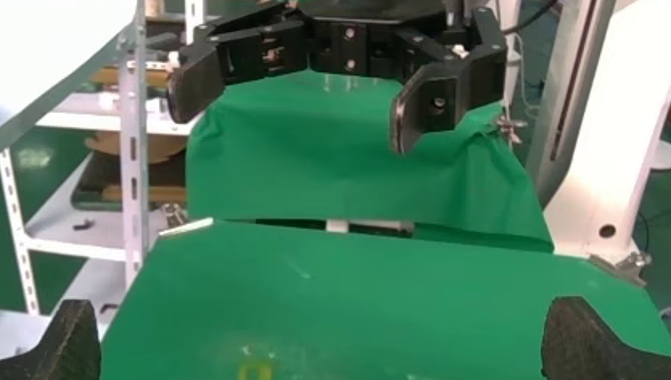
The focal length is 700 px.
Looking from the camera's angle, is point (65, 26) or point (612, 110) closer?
point (65, 26)

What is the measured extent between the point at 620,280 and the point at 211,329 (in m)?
0.491

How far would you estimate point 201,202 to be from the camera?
4.604ft

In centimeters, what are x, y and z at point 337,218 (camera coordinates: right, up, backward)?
(0.1, -5.8, -141.4)

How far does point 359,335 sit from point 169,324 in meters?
0.197

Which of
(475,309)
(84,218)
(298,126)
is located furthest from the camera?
(84,218)

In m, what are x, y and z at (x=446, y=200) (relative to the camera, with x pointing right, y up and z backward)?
(0.212, -0.023, -1.392)

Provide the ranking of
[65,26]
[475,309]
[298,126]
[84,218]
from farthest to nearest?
[84,218]
[298,126]
[475,309]
[65,26]

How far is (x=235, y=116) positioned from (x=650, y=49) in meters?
1.038

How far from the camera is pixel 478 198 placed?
1.377m

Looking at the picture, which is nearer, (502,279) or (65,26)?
(65,26)

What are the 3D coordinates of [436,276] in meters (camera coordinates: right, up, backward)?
(0.117, -0.102, -0.831)

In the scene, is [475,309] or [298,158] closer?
[475,309]

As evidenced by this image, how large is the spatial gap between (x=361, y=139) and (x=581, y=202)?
862mm

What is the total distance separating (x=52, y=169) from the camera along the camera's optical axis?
2.680 meters

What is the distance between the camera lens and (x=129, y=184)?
0.802 metres

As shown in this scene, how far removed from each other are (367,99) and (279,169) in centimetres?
21.6

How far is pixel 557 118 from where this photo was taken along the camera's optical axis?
74.33 inches

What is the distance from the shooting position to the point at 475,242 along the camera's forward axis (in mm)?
1318

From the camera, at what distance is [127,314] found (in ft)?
2.318

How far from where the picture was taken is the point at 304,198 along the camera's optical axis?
1.402 meters

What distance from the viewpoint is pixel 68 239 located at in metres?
1.641

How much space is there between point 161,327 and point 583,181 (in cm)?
147.7
